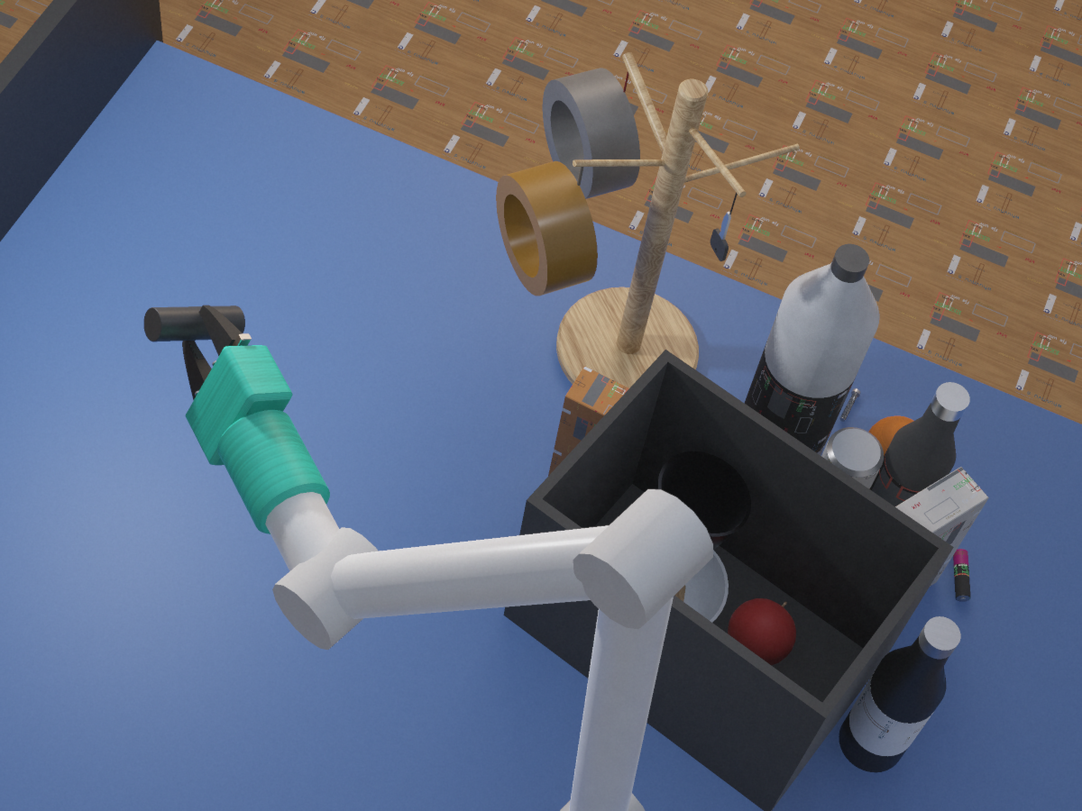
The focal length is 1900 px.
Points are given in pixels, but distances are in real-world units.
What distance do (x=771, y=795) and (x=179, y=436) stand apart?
65.1 cm

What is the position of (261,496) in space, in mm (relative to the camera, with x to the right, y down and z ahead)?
(-201, 66, 1370)

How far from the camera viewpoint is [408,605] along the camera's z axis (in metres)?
1.29

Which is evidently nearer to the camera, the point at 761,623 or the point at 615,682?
the point at 615,682

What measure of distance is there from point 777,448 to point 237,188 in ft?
2.23

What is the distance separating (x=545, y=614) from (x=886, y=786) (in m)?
0.34

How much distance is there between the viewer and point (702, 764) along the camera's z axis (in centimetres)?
169.9

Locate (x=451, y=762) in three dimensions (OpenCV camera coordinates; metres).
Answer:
(-0.079, 0.316, 1.676)

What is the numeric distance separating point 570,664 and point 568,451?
19.5 cm

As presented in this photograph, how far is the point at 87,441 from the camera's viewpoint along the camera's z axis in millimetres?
1809

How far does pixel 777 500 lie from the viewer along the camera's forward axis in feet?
5.57

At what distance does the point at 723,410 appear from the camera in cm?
165.5

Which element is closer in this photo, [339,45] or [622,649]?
[622,649]

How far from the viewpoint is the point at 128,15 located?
1988 mm

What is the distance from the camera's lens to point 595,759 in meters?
1.38

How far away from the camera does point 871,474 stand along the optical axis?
172.6 centimetres

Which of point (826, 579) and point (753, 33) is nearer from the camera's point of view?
point (826, 579)
